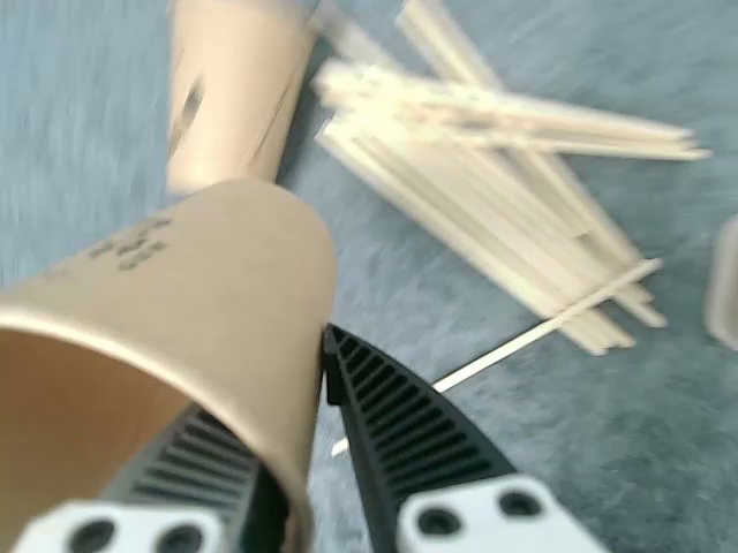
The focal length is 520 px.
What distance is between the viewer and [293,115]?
0.986 ft

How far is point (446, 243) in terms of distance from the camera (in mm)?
291

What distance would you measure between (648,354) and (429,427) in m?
0.229

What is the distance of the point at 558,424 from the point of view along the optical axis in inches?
10.97

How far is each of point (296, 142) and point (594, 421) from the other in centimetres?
22.2

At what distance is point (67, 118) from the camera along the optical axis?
0.314 metres

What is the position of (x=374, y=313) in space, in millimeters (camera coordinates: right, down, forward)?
(8, 23, 296)

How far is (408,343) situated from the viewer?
0.293 metres

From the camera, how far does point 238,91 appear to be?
256 mm

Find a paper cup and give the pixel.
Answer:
(197, 300)

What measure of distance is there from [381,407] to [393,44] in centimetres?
25.9

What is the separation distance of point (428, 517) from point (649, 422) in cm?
24.6

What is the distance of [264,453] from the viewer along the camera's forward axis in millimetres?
85

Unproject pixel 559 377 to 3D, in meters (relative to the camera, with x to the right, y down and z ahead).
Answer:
(0.106, 0.056, 0.278)

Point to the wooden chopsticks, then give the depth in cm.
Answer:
(507, 196), 28.6 cm

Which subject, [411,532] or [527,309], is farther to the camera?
[527,309]

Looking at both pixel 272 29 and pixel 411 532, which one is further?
pixel 272 29

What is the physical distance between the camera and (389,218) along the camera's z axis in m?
0.296
